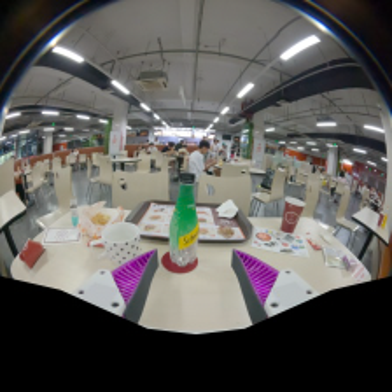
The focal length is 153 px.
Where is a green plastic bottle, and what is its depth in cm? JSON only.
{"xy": [184, 219], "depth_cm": 27.4}
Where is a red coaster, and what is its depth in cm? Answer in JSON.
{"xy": [179, 268], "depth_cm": 32.0}
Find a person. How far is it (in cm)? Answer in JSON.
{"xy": [197, 163], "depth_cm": 252.5}
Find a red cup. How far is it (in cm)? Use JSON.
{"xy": [291, 217], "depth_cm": 48.8}
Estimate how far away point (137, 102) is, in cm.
462.7
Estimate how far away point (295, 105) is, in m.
4.20
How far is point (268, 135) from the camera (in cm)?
693.7
